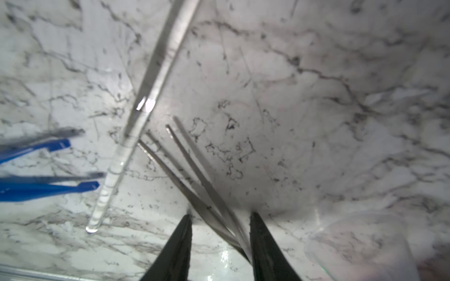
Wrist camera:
In the wrist camera image, what side-to-side and up-down translation aligns the tool tip with the silver tweezers near [214, 196], in mm?
-> Left by 1 mm / up by 20 mm.
